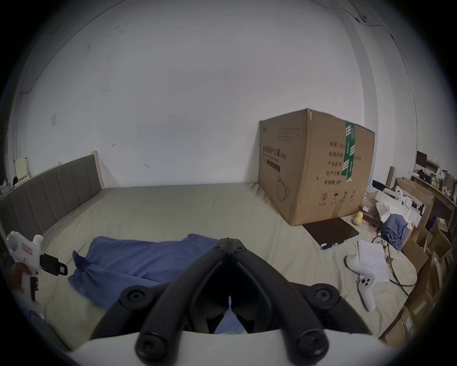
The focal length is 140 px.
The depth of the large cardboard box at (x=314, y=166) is 0.45 m.
